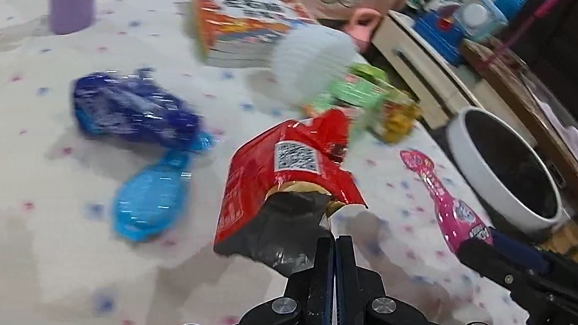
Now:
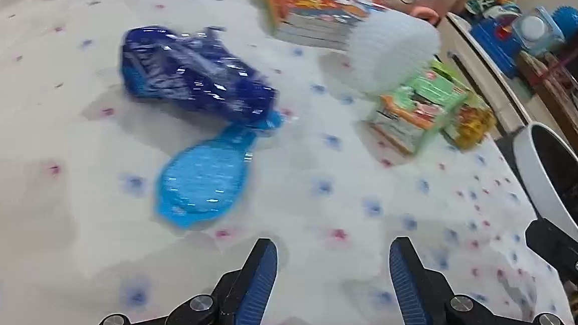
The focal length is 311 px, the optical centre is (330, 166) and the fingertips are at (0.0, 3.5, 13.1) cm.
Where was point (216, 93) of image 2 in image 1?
[152, 125]
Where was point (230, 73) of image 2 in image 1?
[161, 107]
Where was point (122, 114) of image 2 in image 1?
[78, 151]
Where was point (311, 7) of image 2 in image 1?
[237, 31]
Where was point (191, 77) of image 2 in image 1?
[130, 114]
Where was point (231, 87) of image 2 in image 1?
[163, 119]
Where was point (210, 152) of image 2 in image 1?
[153, 175]
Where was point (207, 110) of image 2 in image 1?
[147, 140]
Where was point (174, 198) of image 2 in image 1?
[128, 218]
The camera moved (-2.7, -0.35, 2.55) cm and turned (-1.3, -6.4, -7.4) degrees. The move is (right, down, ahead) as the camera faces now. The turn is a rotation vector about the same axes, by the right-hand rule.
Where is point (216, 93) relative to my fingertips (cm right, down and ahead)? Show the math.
Match in image 1: (152, 125)
Lens distortion: too large to triangulate
Estimated depth ≈ 15.2 cm
Right of the camera ≈ -6.0 cm
Down from the camera ≈ -3.9 cm
From the fingertips = (right, down, depth) − fingertips = (-6.0, -3.9, 15.2) − (0.0, 3.5, 13.1) = (-6.0, -7.4, 2.1) cm
Between the fingers? no
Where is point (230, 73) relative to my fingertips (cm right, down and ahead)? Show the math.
Match in image 1: (161, 107)
Lens distortion: too large to triangulate
Estimated depth ≈ 15.3 cm
Right of the camera ≈ -5.2 cm
Down from the camera ≈ -4.9 cm
From the fingertips = (right, down, depth) − fingertips = (-5.2, -4.9, 15.3) − (0.0, 3.5, 13.1) = (-5.2, -8.4, 2.2) cm
Between the fingers? no
